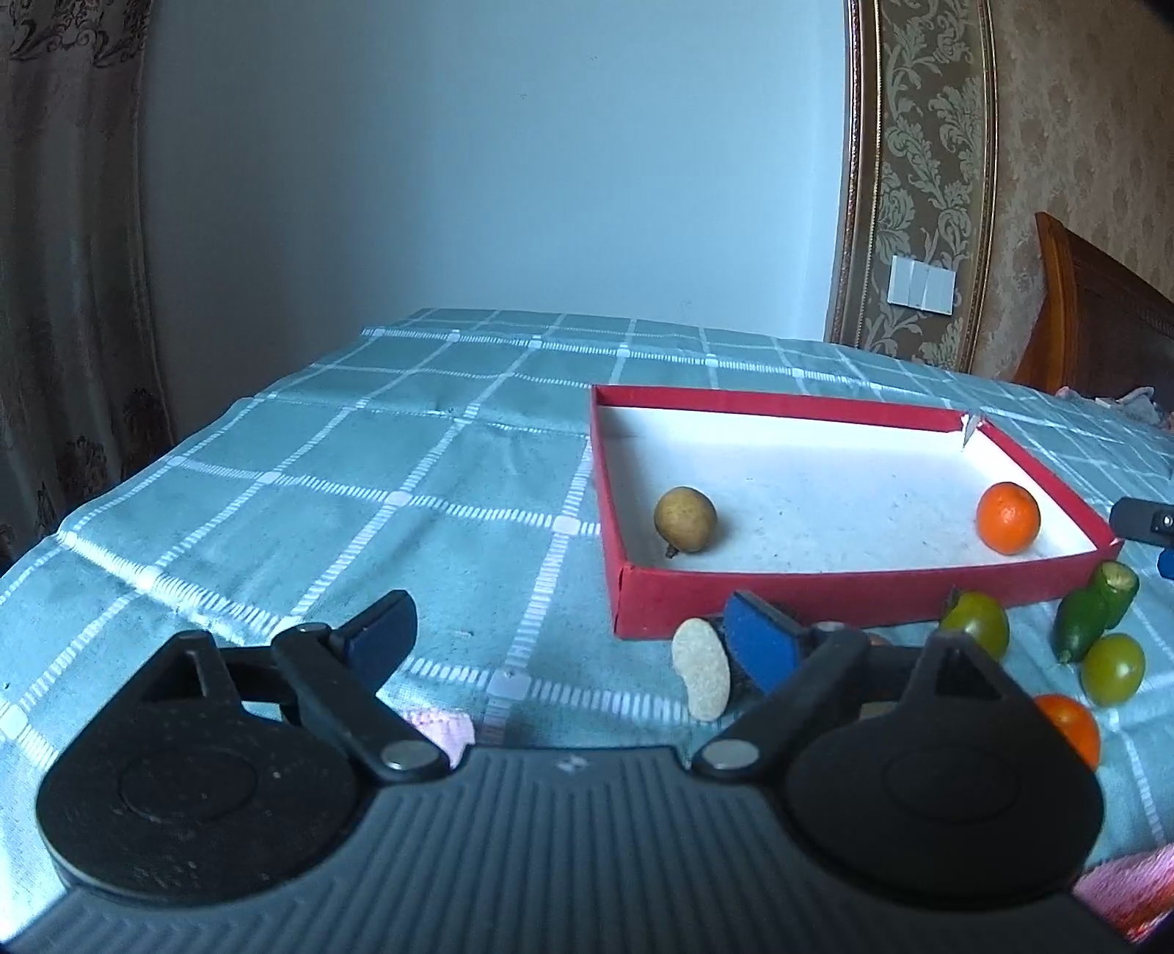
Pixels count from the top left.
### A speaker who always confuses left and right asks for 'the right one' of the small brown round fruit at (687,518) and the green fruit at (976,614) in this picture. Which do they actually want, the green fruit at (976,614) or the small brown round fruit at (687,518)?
The small brown round fruit.

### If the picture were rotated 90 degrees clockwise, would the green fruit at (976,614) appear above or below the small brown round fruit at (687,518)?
Below.

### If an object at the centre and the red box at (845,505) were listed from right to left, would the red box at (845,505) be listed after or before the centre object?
Before.

